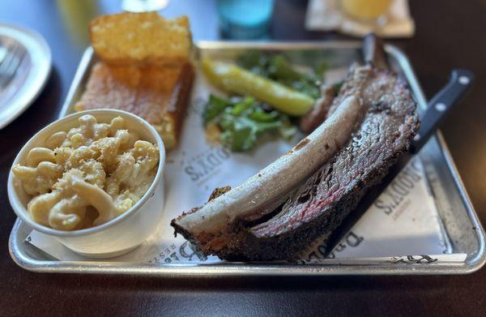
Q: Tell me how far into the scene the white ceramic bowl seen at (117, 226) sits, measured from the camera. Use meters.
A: 0.378 meters.
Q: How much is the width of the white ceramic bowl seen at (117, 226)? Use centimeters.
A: 11.3 centimeters.
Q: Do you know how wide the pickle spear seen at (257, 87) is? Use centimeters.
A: 2.1 centimeters.
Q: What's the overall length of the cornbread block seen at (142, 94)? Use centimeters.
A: 9.3 centimeters.
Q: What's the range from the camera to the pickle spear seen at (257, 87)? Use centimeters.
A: 51.9 centimeters.
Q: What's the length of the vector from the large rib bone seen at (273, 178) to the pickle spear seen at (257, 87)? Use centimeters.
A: 14.5 centimeters.
